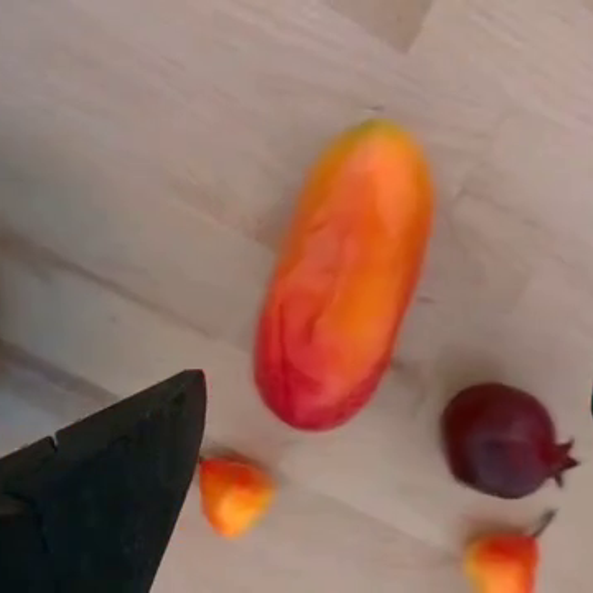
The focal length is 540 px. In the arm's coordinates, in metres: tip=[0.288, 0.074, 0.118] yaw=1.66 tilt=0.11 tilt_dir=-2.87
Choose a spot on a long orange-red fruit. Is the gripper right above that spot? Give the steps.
Long orange-red fruit: at (345, 270)
Going straight down, the gripper lands at: (383, 303)
Gap right in the image ≈ -0.012 m
Gap up in the image ≈ 0.011 m
Image right, in the arm's axes = (cos(yaw), sin(yaw)) = (cos(1.66), sin(1.66)) = (-0.089, 0.996)
Image up, in the arm's axes = (-sin(yaw), cos(yaw)) = (-0.996, -0.089)
Move = gap right × image right + gap up × image up = -0.012 × (-0.089, 0.996) + 0.011 × (-0.996, -0.089) = (-0.010, -0.013) m
Goal = tip + move = (0.288, 0.074) + (-0.010, -0.013) = (0.278, 0.061) m
Length of the move = √((-0.010)² + (-0.013)²) = 0.016 m
Lined up (within 0.02 m)? 0.016 < 0.02, so yes
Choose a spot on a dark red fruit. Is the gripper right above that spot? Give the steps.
Dark red fruit: at (503, 440)
Going straight down, the gripper lands at: (383, 303)
Gap right in the image ≈ 0.049 m
Gap up in the image ≈ -0.059 m
Image right, in the arm's axes = (cos(yaw), sin(yaw)) = (cos(1.66), sin(1.66)) = (-0.089, 0.996)
Image up, in the arm's axes = (-sin(yaw), cos(yaw)) = (-0.996, -0.089)
Move = gap right × image right + gap up × image up = 0.049 × (-0.089, 0.996) + (-0.059) × (-0.996, -0.089) = (0.054, 0.054) m
Goal = tip + move = (0.288, 0.074) + (0.054, 0.054) = (0.342, 0.128) m
Length of the move = √(0.054² + 0.054²) = 0.076 m
Lined up (within 0.02 m)? 0.076 ≥ 0.02, so no
